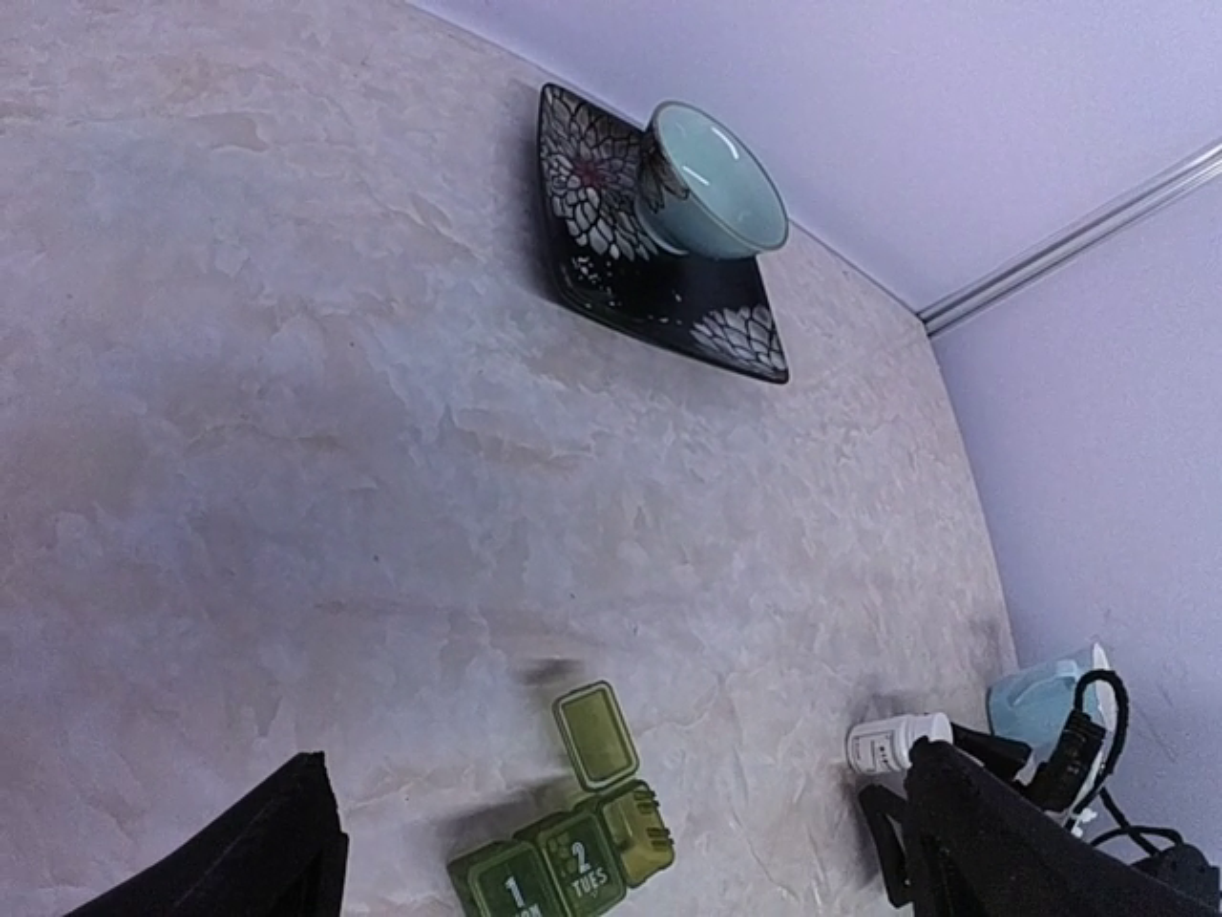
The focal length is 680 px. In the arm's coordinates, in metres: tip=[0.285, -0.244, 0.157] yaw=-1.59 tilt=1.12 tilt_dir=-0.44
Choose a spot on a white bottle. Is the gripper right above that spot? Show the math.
White bottle: at (875, 746)
Spot straight below the gripper: (333, 786)
Error right in the picture ≈ 0.304 m
Error up in the picture ≈ 0.023 m
Picture right, in the arm's axes = (cos(yaw), sin(yaw)) = (cos(-1.59), sin(-1.59)) = (-0.019, -1.000)
Picture up, in the arm's axes = (-sin(yaw), cos(yaw)) = (1.000, -0.019)
Move = error right · picture right + error up · picture up = 0.304 · (-0.019, -1.000) + 0.023 · (1.000, -0.019) = (0.017, -0.304) m
Target = tip + move = (0.285, -0.244) + (0.017, -0.304) = (0.302, -0.548) m
Length of the move = √(0.017² + (-0.304)²) = 0.304 m
Lined up (within 0.02 m)? 0.304 ≥ 0.02, so no
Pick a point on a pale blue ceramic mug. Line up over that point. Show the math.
Pale blue ceramic mug: at (690, 199)
Spot straight below the gripper: (333, 786)
Error right in the picture ≈ 0.123 m
Error up in the picture ≈ 0.303 m
Picture right, in the arm's axes = (cos(yaw), sin(yaw)) = (cos(-1.59), sin(-1.59)) = (-0.019, -1.000)
Picture up, in the arm's axes = (-sin(yaw), cos(yaw)) = (1.000, -0.019)
Move = error right · picture right + error up · picture up = 0.123 · (-0.019, -1.000) + 0.303 · (1.000, -0.019) = (0.301, -0.129) m
Target = tip + move = (0.285, -0.244) + (0.301, -0.129) = (0.586, -0.373) m
Length of the move = √(0.301² + (-0.129)²) = 0.327 m
Lined up already (within 0.02 m)? 0.327 ≥ 0.02, so no
